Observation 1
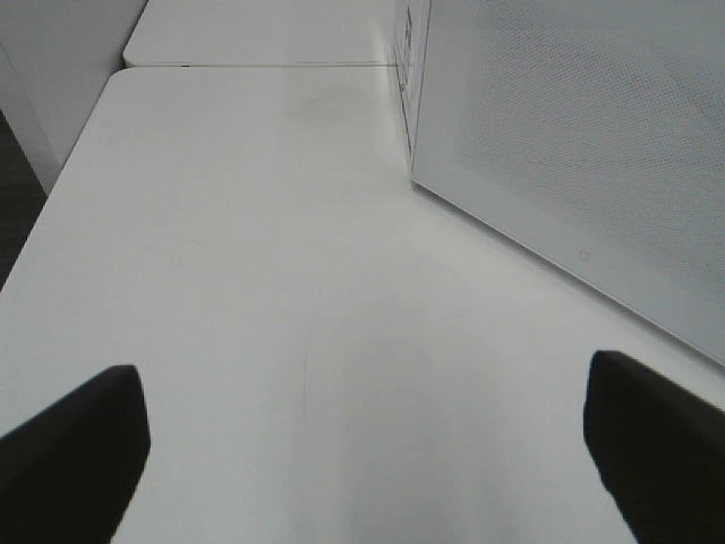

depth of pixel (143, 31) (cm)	75.4
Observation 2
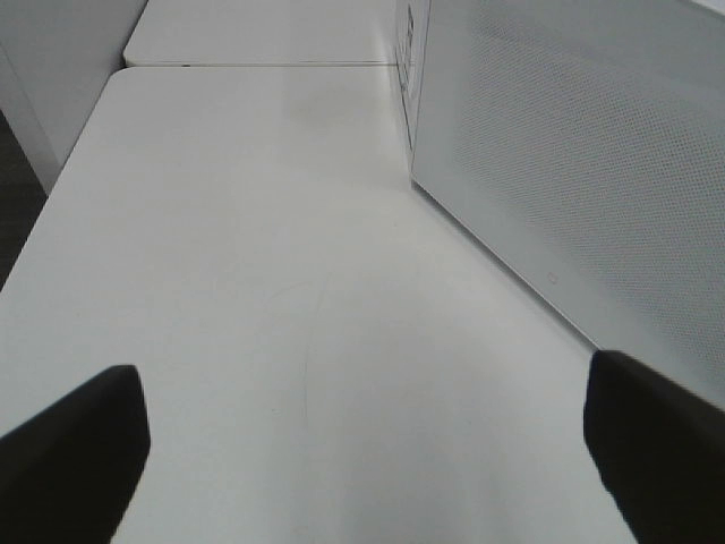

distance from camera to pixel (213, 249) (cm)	48.6
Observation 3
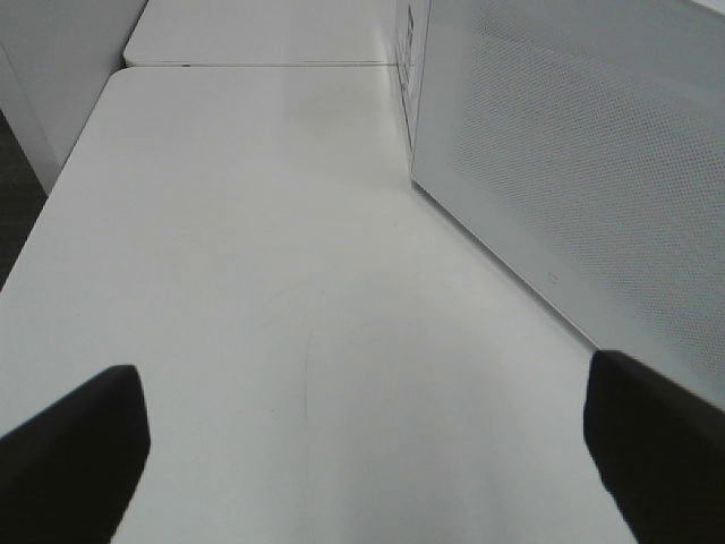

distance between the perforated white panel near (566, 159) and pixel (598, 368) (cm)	28.0
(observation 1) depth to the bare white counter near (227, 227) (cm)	50.6
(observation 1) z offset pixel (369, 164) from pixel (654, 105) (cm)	27.0
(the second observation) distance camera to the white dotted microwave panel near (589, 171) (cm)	35.5
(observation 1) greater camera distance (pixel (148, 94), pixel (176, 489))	pixel (148, 94)
